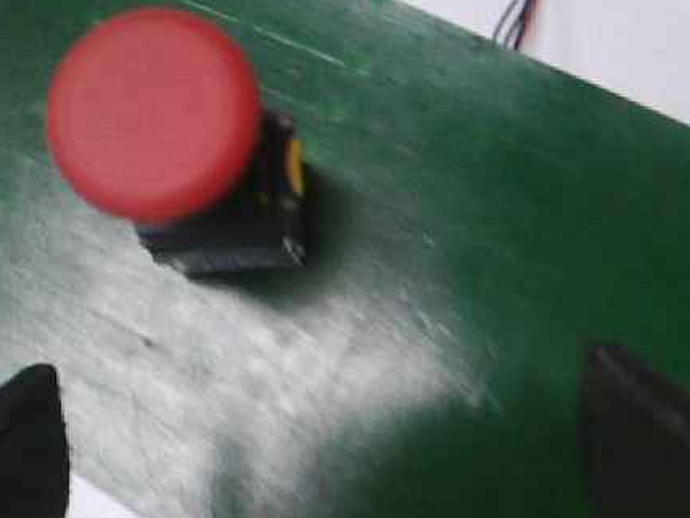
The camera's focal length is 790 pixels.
Q1. Depth estimate for the red button at (151, 103), please.
A1. approx. 13.6 centimetres

Q2. For the fingers to point straight at the red button at (151, 103), how much horizontal and vertical travel is needed?
A2. left by 3.0 centimetres / up by 3.9 centimetres

